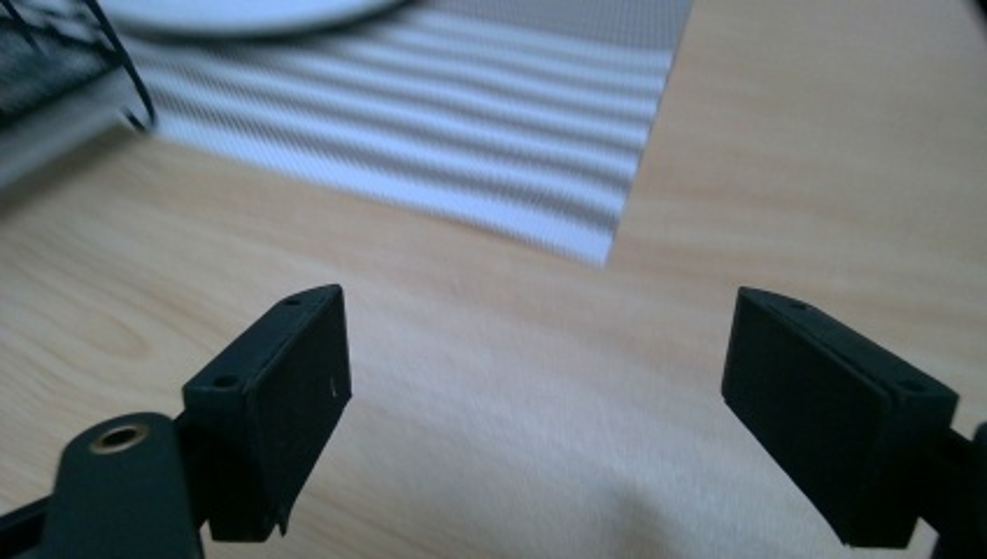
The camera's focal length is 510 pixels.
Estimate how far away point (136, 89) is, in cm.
20.3
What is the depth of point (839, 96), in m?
0.24
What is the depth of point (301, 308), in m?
0.08
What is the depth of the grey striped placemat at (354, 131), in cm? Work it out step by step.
Real size ~ 20.7 cm
Opposite edges: (161, 131), (648, 131)
Size in pixels = 648 - 161 = 487 px
Distance = focal length * real size / size in pixels = 510 * 20.7 / 487 = 21.7 cm
